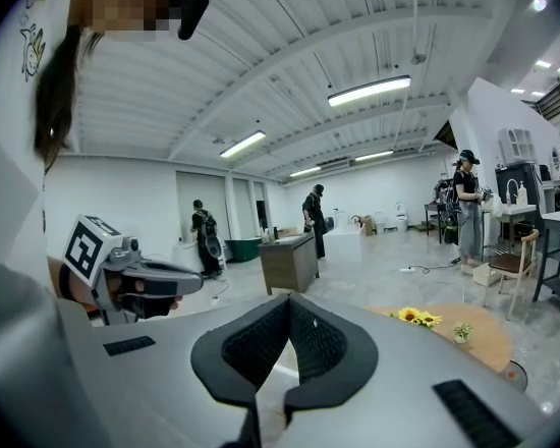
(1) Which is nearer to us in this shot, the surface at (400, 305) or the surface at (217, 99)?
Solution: Looks like the surface at (400, 305).
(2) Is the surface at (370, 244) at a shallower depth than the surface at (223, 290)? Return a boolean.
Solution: false
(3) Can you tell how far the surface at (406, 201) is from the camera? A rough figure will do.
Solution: 433 centimetres.
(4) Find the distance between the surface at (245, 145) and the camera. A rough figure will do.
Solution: I'd say 278 centimetres.
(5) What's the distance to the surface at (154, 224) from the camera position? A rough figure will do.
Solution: It's 278 centimetres away.
